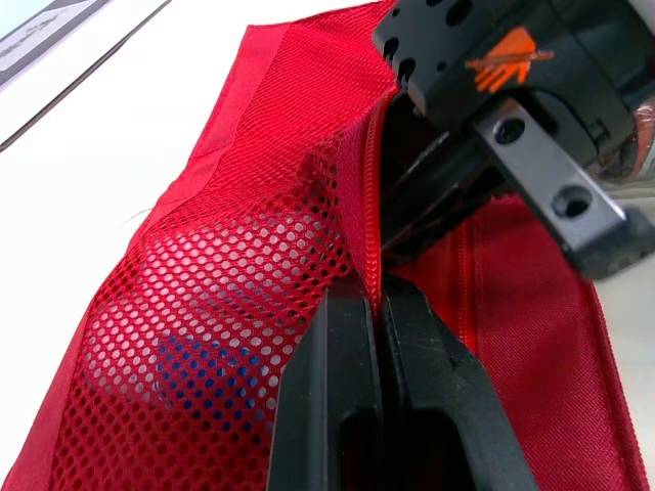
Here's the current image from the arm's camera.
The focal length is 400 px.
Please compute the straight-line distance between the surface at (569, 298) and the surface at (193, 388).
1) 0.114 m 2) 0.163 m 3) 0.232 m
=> 1) 0.114 m
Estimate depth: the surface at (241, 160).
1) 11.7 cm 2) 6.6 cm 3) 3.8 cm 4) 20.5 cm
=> 4) 20.5 cm
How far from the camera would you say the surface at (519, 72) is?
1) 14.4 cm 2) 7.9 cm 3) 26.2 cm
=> 2) 7.9 cm
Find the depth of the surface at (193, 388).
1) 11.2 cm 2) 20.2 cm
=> 1) 11.2 cm
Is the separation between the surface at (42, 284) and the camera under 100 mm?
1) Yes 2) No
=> 2) No
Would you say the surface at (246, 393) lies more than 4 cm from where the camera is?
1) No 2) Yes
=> 2) Yes
